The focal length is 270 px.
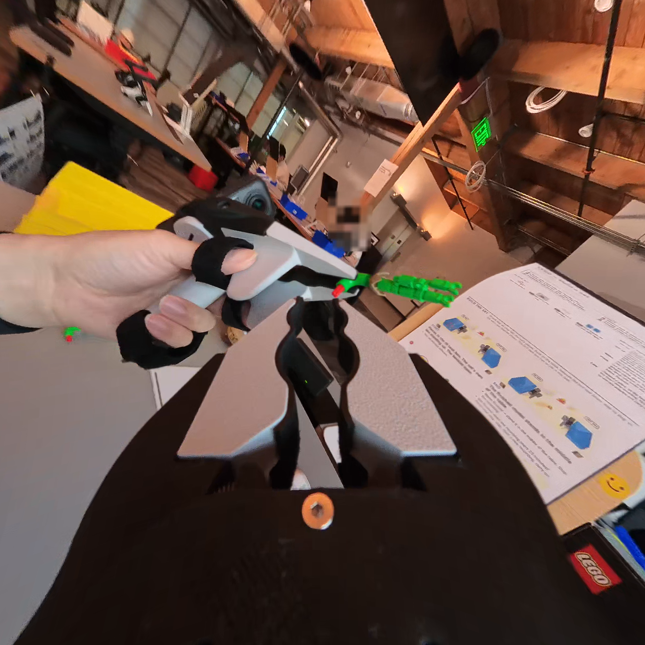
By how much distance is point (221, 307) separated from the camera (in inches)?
8.26

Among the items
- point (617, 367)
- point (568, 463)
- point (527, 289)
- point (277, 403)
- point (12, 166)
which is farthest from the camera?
point (12, 166)

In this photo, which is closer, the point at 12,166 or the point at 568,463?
the point at 568,463

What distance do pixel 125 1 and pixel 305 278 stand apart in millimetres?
7443

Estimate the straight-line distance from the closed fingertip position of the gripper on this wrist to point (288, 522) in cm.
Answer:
11.6

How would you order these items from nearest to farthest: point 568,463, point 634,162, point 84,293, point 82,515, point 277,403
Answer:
point 277,403 → point 84,293 → point 82,515 → point 568,463 → point 634,162

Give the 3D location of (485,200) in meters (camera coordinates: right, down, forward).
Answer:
(2.938, -2.204, 4.885)

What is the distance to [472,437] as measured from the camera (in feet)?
0.219

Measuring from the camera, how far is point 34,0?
2339 mm

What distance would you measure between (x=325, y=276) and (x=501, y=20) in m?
4.314

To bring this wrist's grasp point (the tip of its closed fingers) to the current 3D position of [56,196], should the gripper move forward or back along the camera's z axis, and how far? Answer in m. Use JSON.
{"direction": "forward", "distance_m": 0.325}

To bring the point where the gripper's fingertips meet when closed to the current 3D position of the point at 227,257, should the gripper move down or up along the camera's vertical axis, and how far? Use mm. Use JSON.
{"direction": "up", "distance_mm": 27}

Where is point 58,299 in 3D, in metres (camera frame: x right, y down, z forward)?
(-0.154, -0.013, 0.159)

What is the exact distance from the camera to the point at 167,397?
36.5cm

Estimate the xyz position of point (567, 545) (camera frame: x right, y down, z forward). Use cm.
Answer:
(22.1, 20.1, 24.4)

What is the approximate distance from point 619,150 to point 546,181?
52.78 inches

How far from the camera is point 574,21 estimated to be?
2299mm

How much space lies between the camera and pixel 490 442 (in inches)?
2.59

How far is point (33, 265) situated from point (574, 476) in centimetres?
54.2

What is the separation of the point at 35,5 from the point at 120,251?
13.225ft

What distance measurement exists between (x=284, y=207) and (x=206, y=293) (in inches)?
115.56

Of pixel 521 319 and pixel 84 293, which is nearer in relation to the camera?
pixel 84 293

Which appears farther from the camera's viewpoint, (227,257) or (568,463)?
(568,463)

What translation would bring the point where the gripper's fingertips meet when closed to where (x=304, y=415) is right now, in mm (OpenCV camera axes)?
(-33, 193, 372)

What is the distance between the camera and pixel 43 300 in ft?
0.512

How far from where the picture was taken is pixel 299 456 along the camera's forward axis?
43.8cm

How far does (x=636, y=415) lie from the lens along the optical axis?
1.079ft
